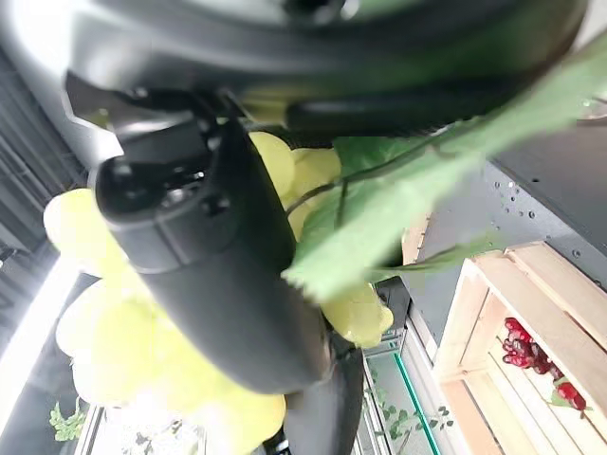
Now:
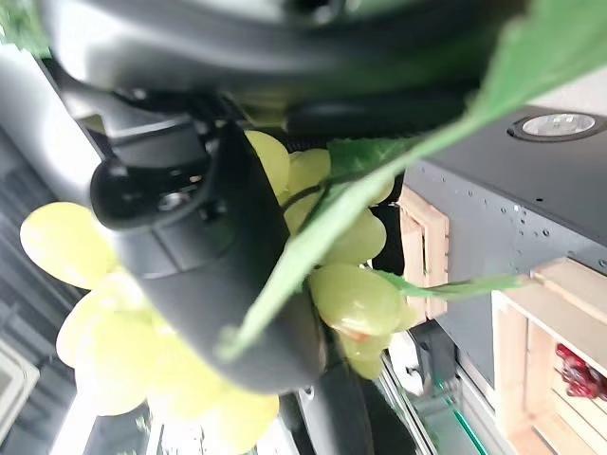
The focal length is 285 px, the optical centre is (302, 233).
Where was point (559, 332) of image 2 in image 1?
[516, 308]
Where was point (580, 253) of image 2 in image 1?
[558, 240]
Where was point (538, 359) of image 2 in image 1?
[485, 326]
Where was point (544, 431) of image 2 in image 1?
[472, 385]
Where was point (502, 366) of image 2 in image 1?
[452, 327]
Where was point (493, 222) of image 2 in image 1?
[484, 194]
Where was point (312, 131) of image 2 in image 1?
on the gripper
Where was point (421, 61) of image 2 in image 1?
on the gripper
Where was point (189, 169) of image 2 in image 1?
on the gripper
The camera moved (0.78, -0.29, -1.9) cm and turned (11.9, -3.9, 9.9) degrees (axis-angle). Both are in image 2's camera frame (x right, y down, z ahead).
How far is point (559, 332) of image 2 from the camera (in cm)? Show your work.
Match in image 1: (516, 308)
Lens distortion: small
Without the rotation = (516, 308) rotated by (-11.9, 3.9, -9.9) degrees = (581, 336)
Shift in x = 581 - 559 = 22 px
Pixels from centre = 581 - 302 = 279 px
Depth = (focal length × move right - pixels from centre × move ahead) / shift = (285 × 0.78 - 279 × (-1.9)) / 22 = (222.3 - (-530.1)) / 22 = 752.4 / 22 = 34.2 cm
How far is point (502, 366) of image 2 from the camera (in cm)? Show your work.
Match in image 1: (452, 327)
Lens distortion: small
Without the rotation = (452, 327) rotated by (-11.9, 3.9, -9.9) degrees = (514, 370)
Shift in x = 514 - 502 = 12 px
Pixels from centre = 514 - 302 = 212 px
Depth = (focal length × move right - pixels from centre × move ahead) / shift = (285 × 0.78 - 212 × (-1.9)) / 12 = (222.3 - (-402.8)) / 12 = 625.1 / 12 = 52.1 cm
